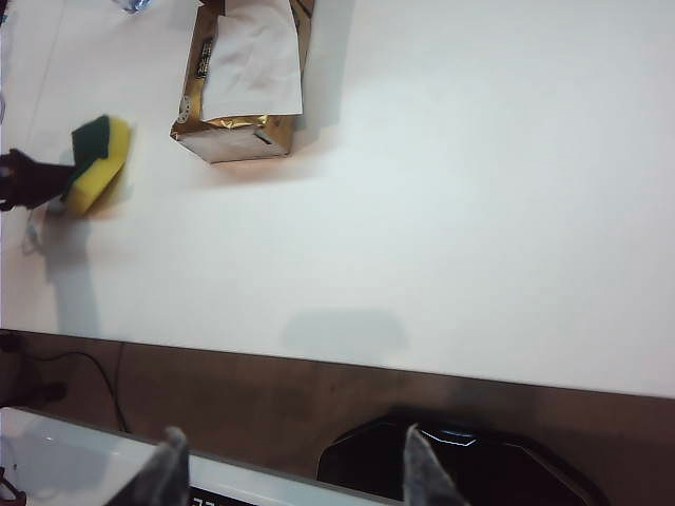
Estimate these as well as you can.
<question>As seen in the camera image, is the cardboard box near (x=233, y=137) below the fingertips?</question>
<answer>no</answer>
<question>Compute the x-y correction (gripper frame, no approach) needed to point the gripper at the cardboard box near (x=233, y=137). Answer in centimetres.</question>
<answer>left by 9.2 centimetres / down by 5.0 centimetres</answer>
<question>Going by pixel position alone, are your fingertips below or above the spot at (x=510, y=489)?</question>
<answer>above</answer>
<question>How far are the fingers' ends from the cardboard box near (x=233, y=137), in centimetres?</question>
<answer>35.3 centimetres</answer>
